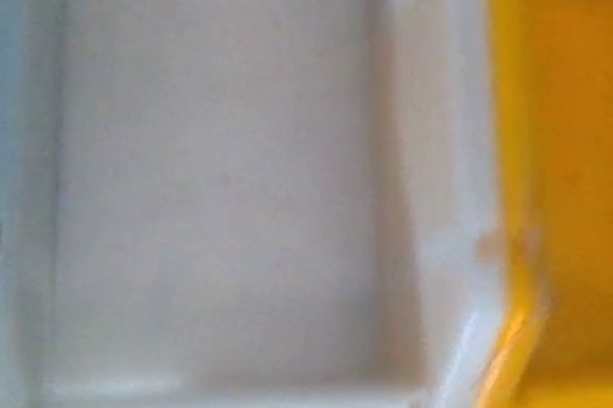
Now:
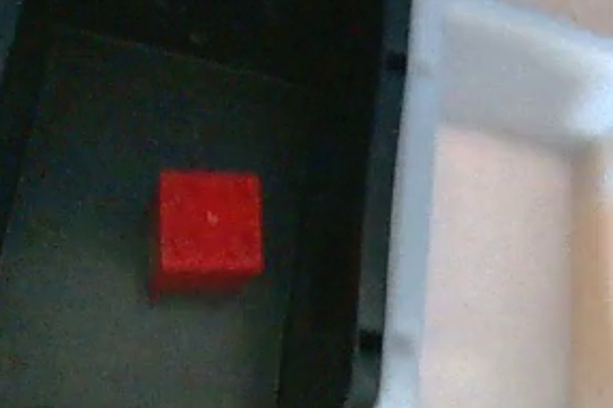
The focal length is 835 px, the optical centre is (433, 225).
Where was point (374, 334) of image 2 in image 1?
out of view
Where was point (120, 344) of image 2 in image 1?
out of view
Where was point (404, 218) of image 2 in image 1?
out of view
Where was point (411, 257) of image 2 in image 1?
out of view
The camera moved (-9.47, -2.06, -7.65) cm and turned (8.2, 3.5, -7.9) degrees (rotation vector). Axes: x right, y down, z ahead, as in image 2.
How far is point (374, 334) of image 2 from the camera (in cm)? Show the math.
In image 1: out of view, so can't triangulate
Depth ≈ 23.5 cm
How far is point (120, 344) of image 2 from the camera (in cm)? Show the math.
In image 1: out of view, so can't triangulate
Depth ≈ 27.8 cm
